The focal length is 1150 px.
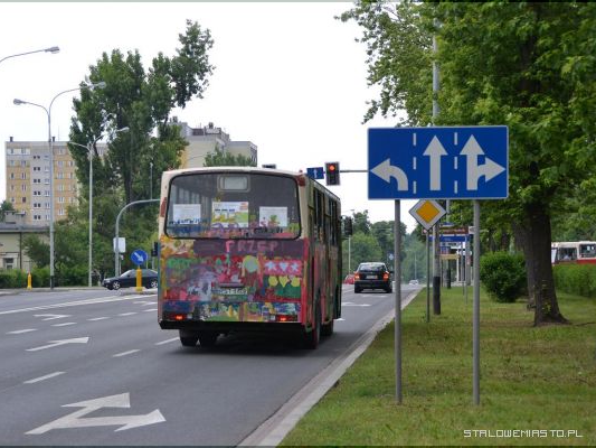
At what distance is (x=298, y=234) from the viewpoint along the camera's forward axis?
18.3m

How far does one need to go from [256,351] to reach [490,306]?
18.4 m

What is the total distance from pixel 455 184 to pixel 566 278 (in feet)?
131

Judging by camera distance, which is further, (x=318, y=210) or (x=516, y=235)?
(x=516, y=235)

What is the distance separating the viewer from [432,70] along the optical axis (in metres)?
33.0

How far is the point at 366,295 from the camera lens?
5425 cm

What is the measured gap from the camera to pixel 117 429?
10.2m

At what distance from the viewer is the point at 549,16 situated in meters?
16.7

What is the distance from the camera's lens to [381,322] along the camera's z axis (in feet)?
93.0

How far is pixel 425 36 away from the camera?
41444 millimetres

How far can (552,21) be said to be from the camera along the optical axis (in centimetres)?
1618

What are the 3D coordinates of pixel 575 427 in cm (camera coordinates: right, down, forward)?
(226, 166, 935)

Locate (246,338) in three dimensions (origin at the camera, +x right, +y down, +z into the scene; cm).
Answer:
(-101, 226, 2256)

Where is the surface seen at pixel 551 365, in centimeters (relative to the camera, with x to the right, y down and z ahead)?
(330, 184, 1492)

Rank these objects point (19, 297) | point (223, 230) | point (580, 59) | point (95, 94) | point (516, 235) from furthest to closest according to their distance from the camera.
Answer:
1. point (95, 94)
2. point (19, 297)
3. point (516, 235)
4. point (223, 230)
5. point (580, 59)

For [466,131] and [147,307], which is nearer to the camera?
[466,131]

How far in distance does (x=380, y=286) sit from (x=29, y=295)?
17.1 metres

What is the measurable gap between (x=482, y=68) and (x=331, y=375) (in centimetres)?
1004

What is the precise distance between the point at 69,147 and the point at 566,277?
4070 centimetres

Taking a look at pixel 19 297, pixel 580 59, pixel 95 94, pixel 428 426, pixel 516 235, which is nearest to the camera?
pixel 428 426

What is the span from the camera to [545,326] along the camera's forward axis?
24.0 meters

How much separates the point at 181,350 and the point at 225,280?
5.95 feet

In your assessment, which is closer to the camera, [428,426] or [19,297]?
[428,426]
